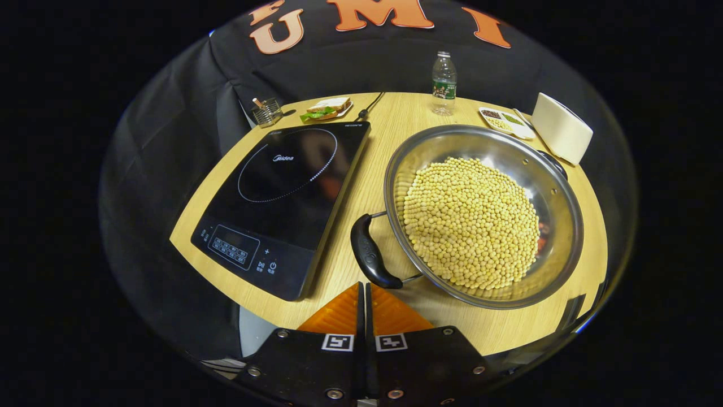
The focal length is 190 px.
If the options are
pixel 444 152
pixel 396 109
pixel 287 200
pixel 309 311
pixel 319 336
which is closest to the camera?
pixel 319 336

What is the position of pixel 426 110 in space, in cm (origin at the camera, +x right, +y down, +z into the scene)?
(18.2, -31.5, 42.6)

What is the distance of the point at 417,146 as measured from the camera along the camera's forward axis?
0.768 feet

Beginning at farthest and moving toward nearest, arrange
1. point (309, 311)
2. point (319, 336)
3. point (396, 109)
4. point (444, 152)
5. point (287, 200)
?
point (396, 109)
point (444, 152)
point (287, 200)
point (309, 311)
point (319, 336)

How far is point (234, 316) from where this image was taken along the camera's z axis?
86.3cm

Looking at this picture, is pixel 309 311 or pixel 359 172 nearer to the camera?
pixel 309 311

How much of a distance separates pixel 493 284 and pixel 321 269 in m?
0.21

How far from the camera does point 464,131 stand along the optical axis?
0.24 meters

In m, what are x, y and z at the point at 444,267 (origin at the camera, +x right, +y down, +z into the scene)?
(0.090, 0.075, 0.175)

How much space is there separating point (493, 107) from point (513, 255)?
595 mm

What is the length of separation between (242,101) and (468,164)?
46.25 inches

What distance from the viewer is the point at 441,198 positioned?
0.23m

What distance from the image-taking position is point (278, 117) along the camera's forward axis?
513 mm

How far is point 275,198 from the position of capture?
0.23m

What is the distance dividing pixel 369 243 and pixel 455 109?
0.53 m

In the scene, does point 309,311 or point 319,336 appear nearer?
point 319,336

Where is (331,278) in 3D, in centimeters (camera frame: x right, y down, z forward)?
(-3.9, 10.0, 20.6)

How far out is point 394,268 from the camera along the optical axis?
0.20 meters

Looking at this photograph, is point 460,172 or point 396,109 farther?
point 396,109

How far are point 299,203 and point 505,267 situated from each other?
27.2 cm

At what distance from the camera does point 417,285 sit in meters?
0.18

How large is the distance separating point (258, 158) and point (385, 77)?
59.4 cm

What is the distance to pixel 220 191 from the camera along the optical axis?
27.0 centimetres
